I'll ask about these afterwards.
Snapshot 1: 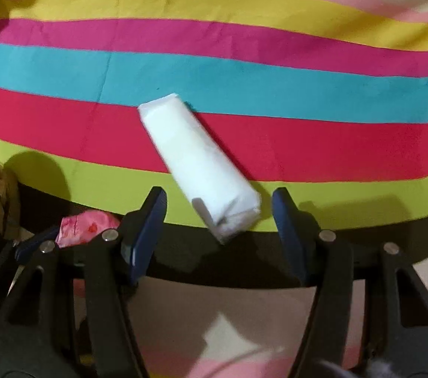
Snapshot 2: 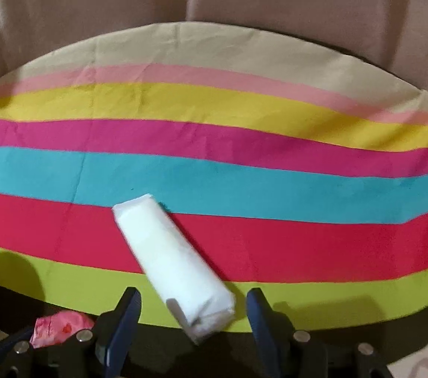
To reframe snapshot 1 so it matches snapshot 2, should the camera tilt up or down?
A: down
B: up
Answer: B
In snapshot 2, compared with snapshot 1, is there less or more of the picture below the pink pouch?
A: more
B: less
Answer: B
